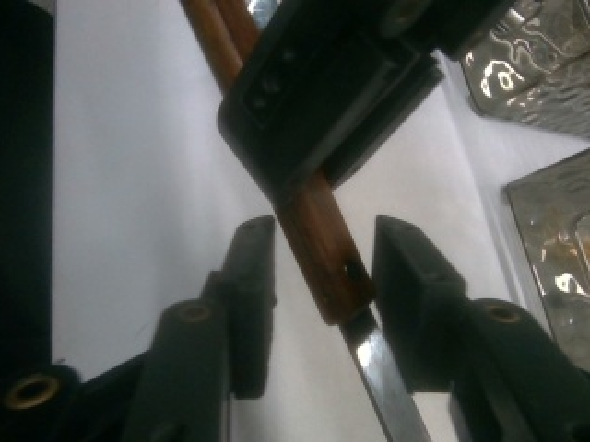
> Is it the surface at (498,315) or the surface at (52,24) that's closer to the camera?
the surface at (498,315)
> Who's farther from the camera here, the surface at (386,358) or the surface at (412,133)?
the surface at (412,133)
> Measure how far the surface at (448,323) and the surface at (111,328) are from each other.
around 97 millimetres
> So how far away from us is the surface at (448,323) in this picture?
around 69 millimetres
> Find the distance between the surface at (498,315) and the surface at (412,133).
around 176 millimetres
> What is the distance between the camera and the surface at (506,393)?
around 52 millimetres
